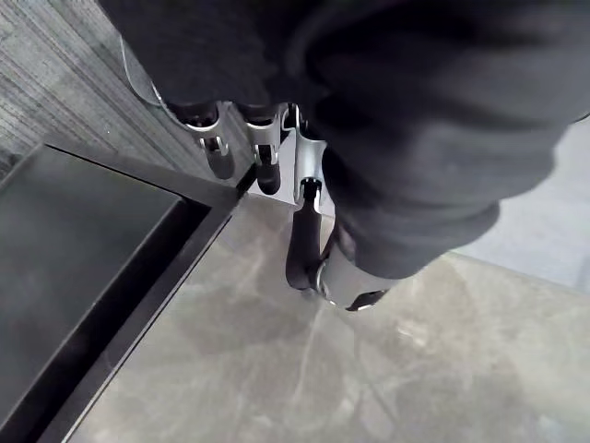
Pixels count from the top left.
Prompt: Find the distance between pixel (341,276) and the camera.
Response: Somewhere near 10.3cm.

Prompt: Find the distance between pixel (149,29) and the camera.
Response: Somewhere near 6.7cm.

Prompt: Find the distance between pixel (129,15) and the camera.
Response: Somewhere near 6.4cm.

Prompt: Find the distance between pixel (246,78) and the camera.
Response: Somewhere near 8.0cm.

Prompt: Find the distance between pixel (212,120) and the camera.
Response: Somewhere near 12.4cm.

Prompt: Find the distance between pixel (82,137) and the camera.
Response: Somewhere near 62.1cm.

